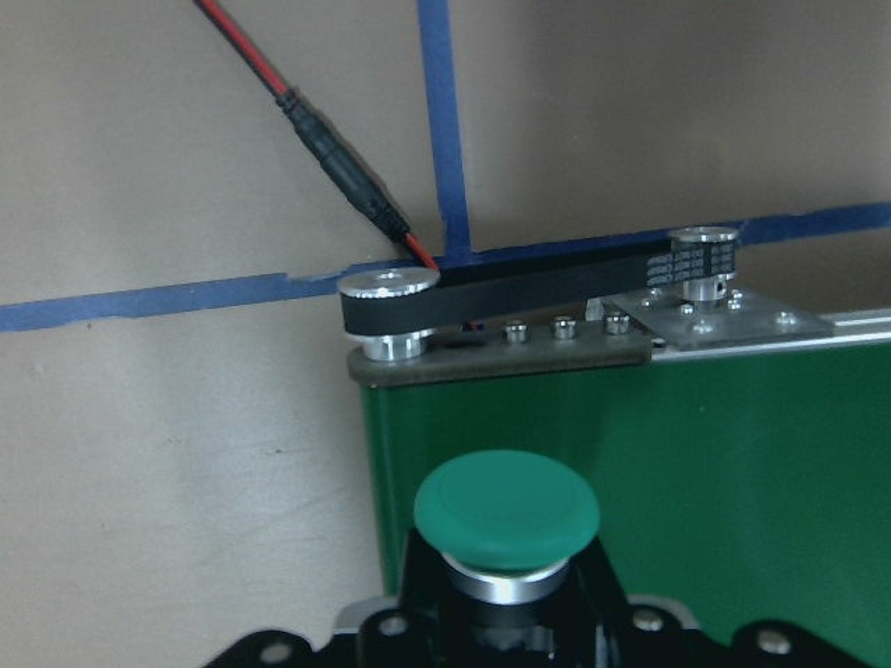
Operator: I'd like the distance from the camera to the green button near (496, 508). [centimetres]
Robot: ~14 cm
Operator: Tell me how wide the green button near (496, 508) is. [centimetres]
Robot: ~4 cm
